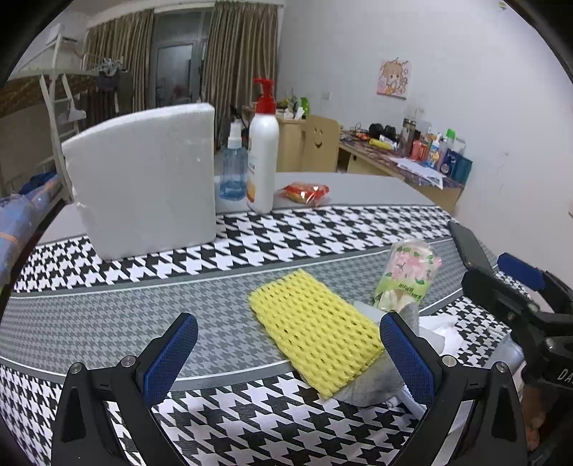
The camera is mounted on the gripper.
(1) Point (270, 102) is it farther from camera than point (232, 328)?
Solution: yes
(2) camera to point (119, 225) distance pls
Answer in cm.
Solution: Point (119, 225) sits about 19 centimetres away.
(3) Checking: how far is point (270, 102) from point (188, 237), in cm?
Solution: 20 centimetres
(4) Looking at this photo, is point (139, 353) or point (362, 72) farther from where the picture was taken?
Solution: The farther one is point (362, 72).
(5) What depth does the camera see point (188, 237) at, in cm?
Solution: Looks like 24 centimetres.
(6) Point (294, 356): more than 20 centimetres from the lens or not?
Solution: no
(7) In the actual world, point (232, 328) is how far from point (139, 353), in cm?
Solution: Just about 9 centimetres.
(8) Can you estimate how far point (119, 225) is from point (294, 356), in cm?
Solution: Approximately 22 centimetres.
